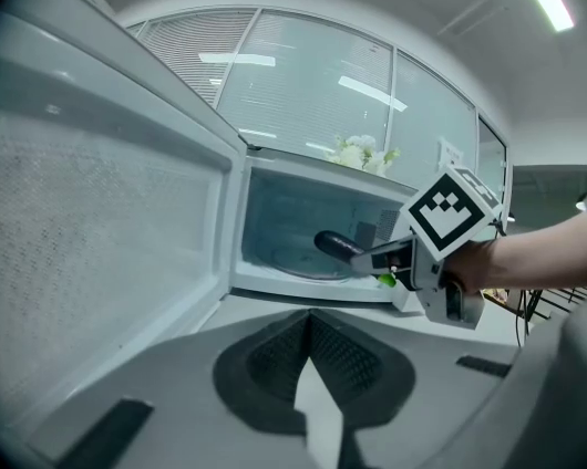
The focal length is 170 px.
<question>Pick the farther one: the surface at (343, 205) or the surface at (393, 167). Return JSON.</question>
<answer>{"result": "surface at (393, 167)"}</answer>
<question>Point to the eggplant. Return JSON.</question>
<answer>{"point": [337, 243]}</answer>
<question>Camera-to-surface at (279, 139) range? Report lengths in centimetres. Return JSON.</question>
<answer>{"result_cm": 86.8}</answer>
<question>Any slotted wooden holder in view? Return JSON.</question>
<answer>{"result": false}</answer>
